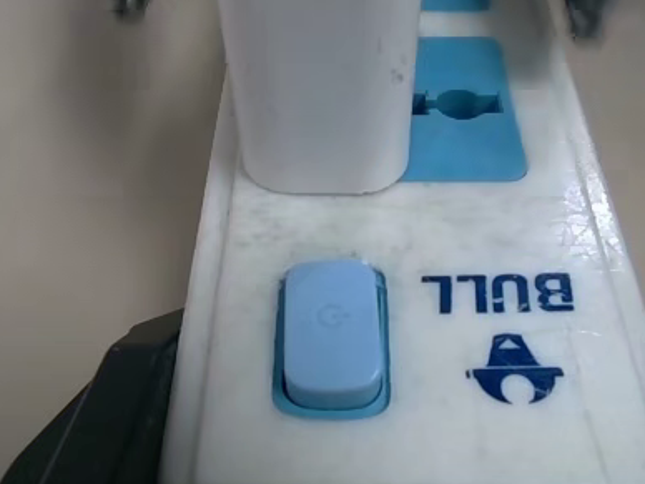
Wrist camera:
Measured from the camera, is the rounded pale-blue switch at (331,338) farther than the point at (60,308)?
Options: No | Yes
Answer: No
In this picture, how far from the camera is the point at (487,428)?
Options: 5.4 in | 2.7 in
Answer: 2.7 in
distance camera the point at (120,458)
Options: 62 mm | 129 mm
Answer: 62 mm
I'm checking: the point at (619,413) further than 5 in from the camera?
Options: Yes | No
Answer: No
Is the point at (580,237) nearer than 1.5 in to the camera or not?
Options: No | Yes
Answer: No
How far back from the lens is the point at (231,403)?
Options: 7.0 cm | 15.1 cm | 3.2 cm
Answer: 7.0 cm
